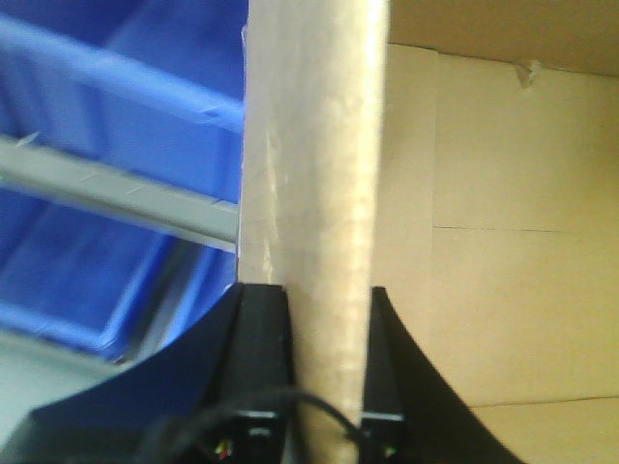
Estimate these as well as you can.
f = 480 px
What is the direct line distance between the spot at x=266, y=83 and the blue bins at x=88, y=262? In centimeters, please.
88.5 cm
The spot at x=266, y=83 or the blue bins at x=88, y=262: which one is farther away from the camera?
The blue bins at x=88, y=262
Would you say the spot at x=317, y=161 sits under 6 cm away from the camera? Write 1 for yes and 0 for no.
0
Estimate how far from the lens the spot at x=79, y=130 is. In centimeters, please.
50.5 cm
Tell me if the spot at x=232, y=310 is farther away than the spot at x=564, y=420. Write 1 for yes and 0 for no.
0
